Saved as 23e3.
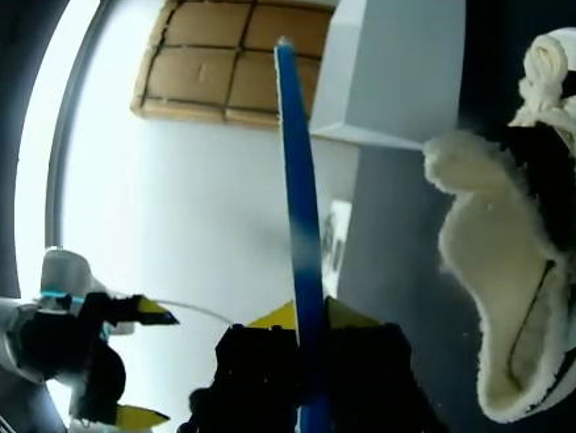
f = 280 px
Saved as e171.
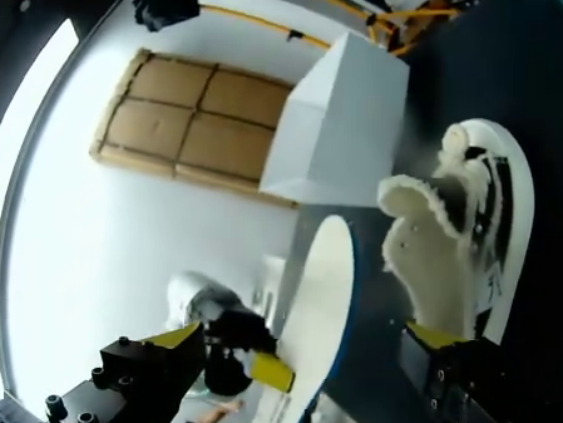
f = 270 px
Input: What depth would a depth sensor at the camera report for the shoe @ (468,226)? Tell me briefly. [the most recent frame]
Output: About 0.5 ft.
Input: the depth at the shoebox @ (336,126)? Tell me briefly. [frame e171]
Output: Estimated at 1.3 ft.
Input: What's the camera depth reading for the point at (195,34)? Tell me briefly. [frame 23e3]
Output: 4.3 ft, roughly.
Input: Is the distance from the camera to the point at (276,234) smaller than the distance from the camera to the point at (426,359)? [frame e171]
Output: no
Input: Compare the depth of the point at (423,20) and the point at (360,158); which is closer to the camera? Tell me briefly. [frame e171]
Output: the point at (360,158)
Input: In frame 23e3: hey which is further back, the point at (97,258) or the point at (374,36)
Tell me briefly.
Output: The point at (97,258) is farther.
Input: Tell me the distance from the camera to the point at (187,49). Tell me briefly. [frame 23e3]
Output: Around 4.3 ft.
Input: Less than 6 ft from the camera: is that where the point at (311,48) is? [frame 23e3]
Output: yes
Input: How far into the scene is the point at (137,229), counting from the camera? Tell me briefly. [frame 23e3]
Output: Looks like 5.1 ft.
